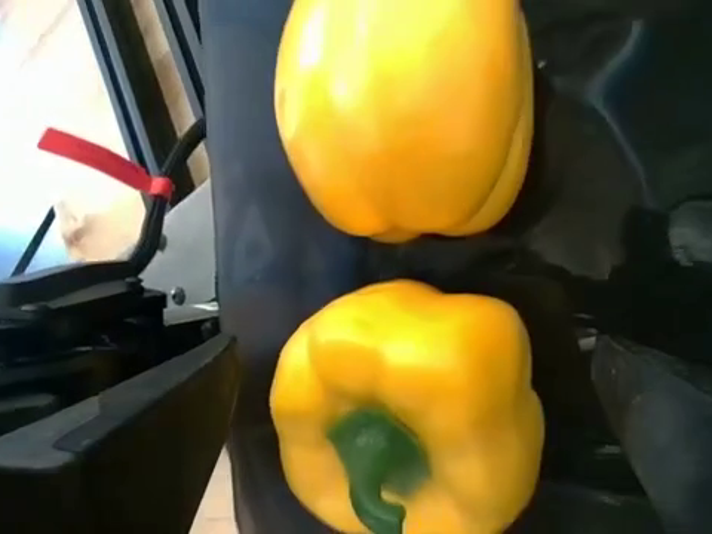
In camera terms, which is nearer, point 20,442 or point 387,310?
point 20,442

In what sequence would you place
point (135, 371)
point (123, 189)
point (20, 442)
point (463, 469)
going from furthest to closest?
1. point (123, 189)
2. point (135, 371)
3. point (463, 469)
4. point (20, 442)

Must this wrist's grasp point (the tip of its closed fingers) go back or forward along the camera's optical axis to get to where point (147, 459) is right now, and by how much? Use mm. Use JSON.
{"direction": "back", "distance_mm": 37}

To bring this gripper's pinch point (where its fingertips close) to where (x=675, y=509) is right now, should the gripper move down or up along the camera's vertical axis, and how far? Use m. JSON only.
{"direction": "down", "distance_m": 0.022}

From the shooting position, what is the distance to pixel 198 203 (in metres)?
0.236

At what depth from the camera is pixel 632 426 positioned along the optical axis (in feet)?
0.295

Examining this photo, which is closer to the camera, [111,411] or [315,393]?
[111,411]

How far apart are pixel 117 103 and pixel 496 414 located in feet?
0.839

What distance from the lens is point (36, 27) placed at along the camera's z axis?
341 mm

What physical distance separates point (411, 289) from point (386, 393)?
0.029m

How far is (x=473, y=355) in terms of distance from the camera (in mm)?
107

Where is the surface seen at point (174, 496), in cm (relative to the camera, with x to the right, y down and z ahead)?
(-3.0, 3.8, 8.0)

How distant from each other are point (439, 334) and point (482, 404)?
18 mm

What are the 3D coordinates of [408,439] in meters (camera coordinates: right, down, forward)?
(0.013, 0.042, 0.115)

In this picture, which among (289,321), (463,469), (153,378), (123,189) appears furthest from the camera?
(123,189)

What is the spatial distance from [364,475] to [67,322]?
3.14 inches

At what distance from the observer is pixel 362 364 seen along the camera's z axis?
114mm

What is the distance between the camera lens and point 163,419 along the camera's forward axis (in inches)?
2.98

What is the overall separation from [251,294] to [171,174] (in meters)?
0.093

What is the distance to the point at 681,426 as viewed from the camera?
3.05 inches

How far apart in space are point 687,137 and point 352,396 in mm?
103

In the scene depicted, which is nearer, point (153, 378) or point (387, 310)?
point (153, 378)

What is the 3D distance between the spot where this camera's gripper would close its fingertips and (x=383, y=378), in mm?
10

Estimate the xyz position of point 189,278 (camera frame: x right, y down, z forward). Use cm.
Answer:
(-8.3, 0.6, 24.3)

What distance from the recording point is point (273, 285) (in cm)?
15.5

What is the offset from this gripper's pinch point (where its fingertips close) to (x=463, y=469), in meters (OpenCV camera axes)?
(0.011, 0.027, 0.001)

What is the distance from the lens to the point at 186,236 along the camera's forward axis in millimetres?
242
